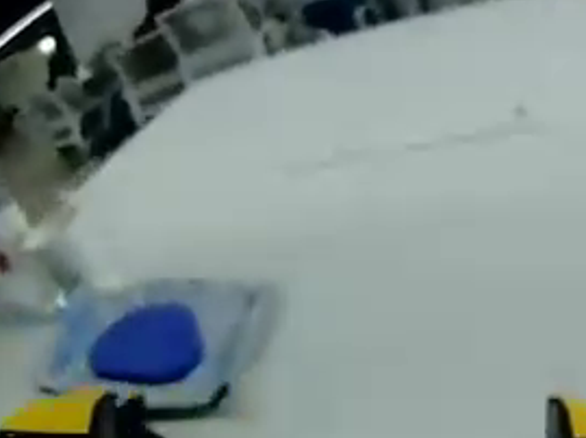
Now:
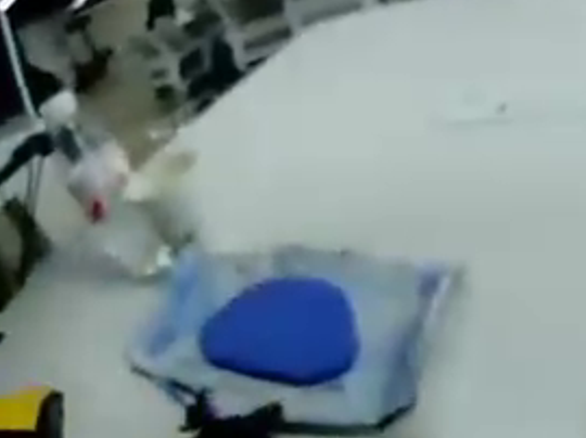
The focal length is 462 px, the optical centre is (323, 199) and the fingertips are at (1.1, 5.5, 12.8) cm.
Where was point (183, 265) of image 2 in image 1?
[74, 303]
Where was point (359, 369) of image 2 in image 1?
[199, 367]
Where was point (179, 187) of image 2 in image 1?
[66, 235]
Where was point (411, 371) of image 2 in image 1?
[232, 364]
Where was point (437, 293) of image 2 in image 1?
[256, 306]
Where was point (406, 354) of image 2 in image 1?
[231, 353]
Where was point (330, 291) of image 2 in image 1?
[183, 311]
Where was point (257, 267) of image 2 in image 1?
[131, 298]
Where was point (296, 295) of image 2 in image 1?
[158, 317]
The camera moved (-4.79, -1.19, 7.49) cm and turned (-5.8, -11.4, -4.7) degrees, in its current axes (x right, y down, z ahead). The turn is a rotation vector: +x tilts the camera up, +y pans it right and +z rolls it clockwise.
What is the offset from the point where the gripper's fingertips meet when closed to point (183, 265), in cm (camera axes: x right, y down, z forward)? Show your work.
Match in image 1: (74, 303)
Lens distortion: too large to triangulate
Depth ≈ 33.7 cm
Right of the camera ≈ -10.7 cm
Down from the camera ≈ 5.0 cm
From the fingertips = (right, down, depth) − fingertips = (-10.7, 5.0, 33.7) − (1.1, 5.5, 12.8) = (-11.8, -0.5, 20.9) cm
Between the fingers? no
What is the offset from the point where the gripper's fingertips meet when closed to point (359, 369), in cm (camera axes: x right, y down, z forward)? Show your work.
Match in image 1: (199, 367)
Lens distortion: too large to triangulate
Depth ≈ 22.5 cm
Right of the camera ≈ 1.8 cm
Down from the camera ≈ 8.7 cm
From the fingertips = (right, down, depth) − fingertips = (1.8, 8.7, 22.5) − (1.1, 5.5, 12.8) = (0.7, 3.2, 9.7) cm
Between the fingers? no
